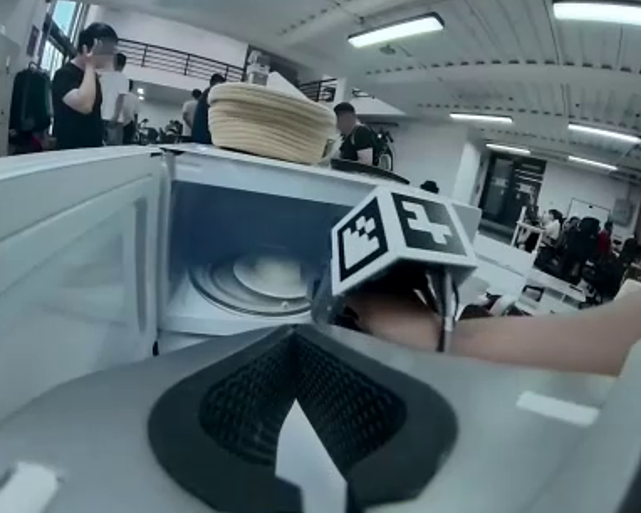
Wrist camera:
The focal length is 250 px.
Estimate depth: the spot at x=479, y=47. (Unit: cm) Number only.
217.8
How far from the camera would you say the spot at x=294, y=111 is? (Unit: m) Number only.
0.309
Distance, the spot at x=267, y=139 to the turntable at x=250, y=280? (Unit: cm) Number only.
22.5
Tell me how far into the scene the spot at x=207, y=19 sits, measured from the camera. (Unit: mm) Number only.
2188
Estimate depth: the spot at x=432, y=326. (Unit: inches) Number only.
6.8
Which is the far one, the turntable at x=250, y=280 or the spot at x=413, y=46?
spot at x=413, y=46
